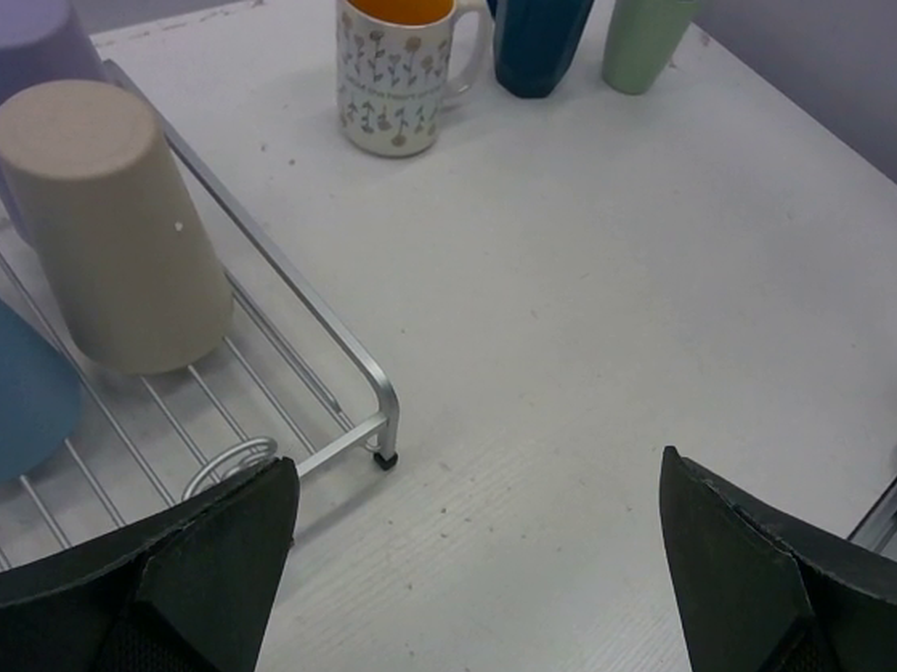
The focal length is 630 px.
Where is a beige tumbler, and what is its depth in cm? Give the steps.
Position in the image: (140, 287)
Edge pixels: (52, 82), (175, 367)
Size in the image = √((175 - 52)² + (367 - 82)²) = 310 px
Real size ≈ 14.2 cm
Distance = focal length × real size / size in the image = 630 × 14.2 / 310 = 28.9 cm
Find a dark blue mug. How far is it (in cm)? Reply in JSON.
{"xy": [536, 31], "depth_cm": 53.4}
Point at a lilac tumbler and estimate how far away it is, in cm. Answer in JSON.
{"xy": [34, 39], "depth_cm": 27.2}
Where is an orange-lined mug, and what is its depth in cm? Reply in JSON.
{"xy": [393, 44], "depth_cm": 43.2}
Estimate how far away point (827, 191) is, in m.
0.63
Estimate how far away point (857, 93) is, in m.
0.69
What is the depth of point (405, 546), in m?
0.37
